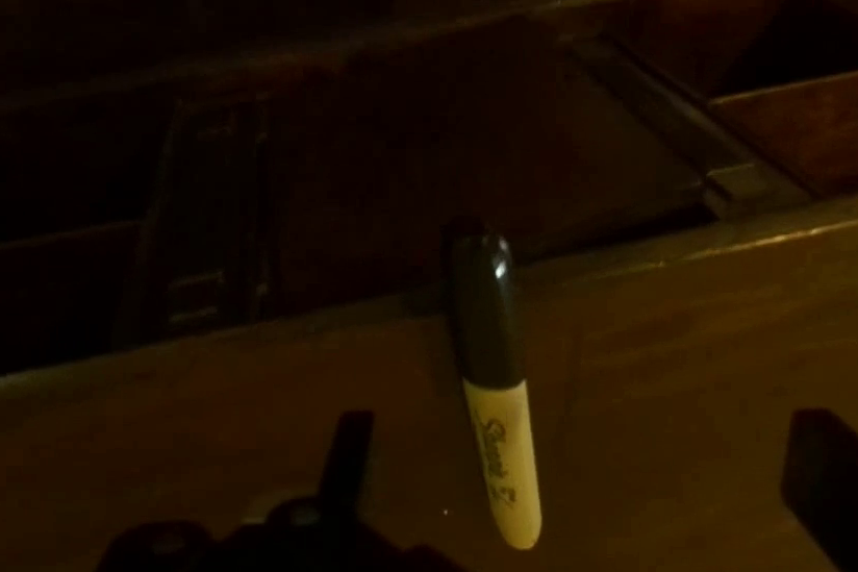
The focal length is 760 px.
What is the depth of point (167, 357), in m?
0.218
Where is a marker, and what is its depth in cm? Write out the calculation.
Location: (483, 328)
Edge pixels: (465, 395), (526, 388)
Size in pixels = √((526 − 465)² + (395 − 388)²) = 61 px
True size ≈ 1.6 cm
Depth = focal length × true size / size in pixels = 760 × 1.6 / 61 = 19.9 cm
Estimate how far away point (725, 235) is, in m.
0.236
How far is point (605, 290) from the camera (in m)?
0.233
